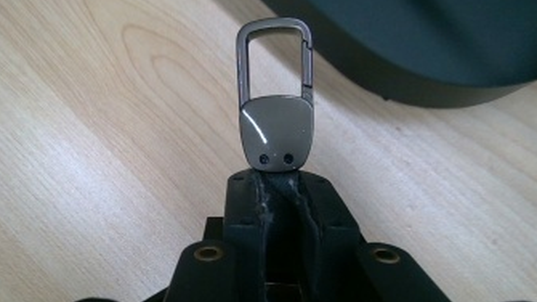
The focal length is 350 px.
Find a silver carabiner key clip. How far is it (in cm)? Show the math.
Position in the image: (276, 132)
Edges: (273, 18), (277, 170)
Size in pixels = sqrt((277 - 273)^2 + (170 - 18)^2) = 152 px
Physical size: about 4.3 cm
Distance from the camera = focal length * physical size / size in pixels = 350 * 4.3 / 152 = 9.9 cm
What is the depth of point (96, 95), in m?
0.17
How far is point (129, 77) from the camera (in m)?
0.17
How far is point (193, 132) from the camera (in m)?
0.16
